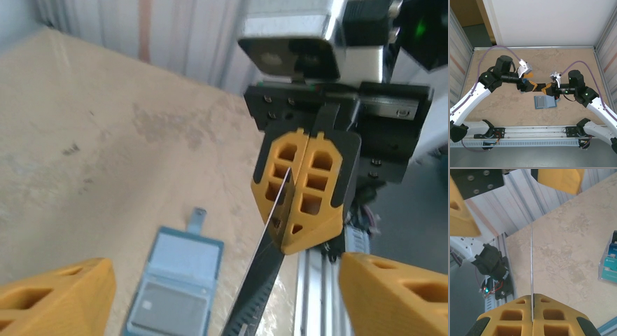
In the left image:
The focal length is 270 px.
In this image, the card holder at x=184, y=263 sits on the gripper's left.
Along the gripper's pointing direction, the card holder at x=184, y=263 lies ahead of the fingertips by 22.7 centimetres.
